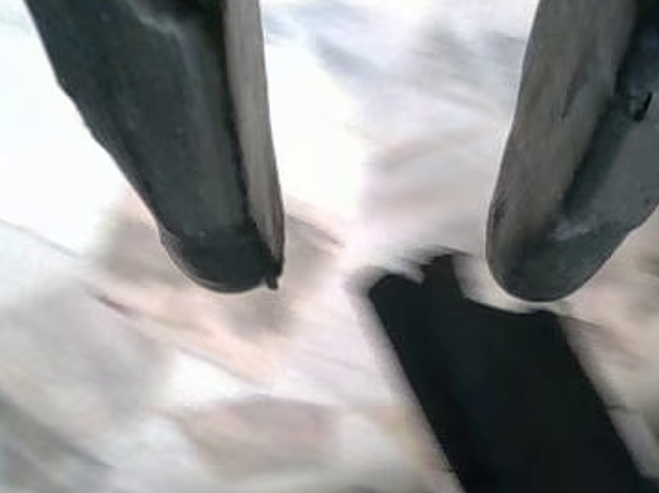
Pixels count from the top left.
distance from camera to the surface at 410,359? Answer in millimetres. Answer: 760 millimetres
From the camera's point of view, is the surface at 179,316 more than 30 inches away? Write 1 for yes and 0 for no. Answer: 1
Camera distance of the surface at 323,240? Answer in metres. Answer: 1.061 metres
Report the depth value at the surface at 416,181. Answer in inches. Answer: 40.0 inches
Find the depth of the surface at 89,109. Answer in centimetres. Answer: 8.2 centimetres
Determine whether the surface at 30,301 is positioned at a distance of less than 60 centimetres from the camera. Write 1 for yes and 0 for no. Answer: 0
